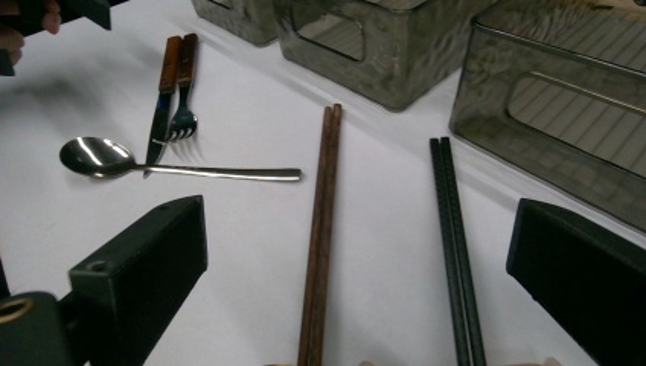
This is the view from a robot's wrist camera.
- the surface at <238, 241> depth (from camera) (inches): 7.8
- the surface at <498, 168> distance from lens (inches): 8.2
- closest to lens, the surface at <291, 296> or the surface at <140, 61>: surface at <291, 296>
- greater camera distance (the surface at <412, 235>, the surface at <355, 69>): surface at <355, 69>
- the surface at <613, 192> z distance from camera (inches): 6.7
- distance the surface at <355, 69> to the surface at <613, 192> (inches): 7.0
